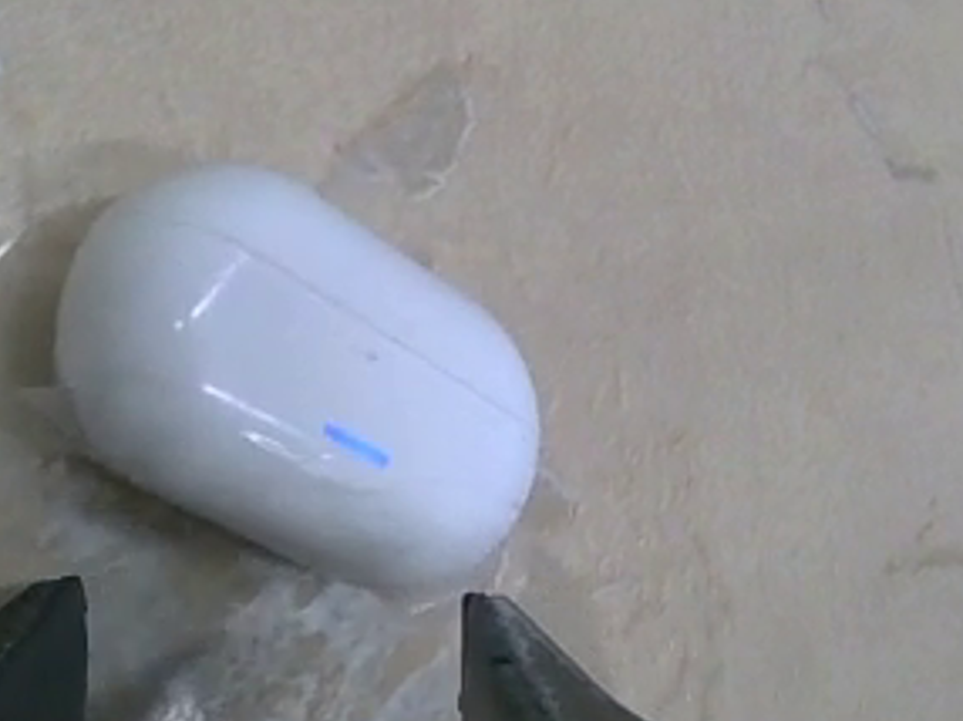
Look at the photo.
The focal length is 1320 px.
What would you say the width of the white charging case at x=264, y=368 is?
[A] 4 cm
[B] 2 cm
A

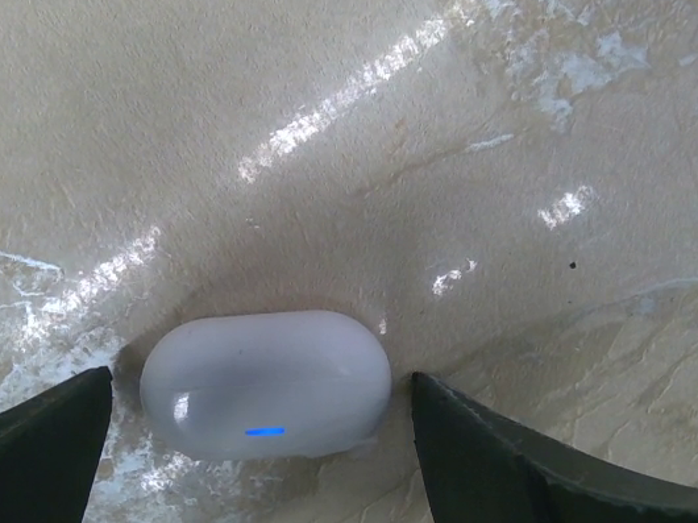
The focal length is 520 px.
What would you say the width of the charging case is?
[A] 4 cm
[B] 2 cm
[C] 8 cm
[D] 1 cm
A

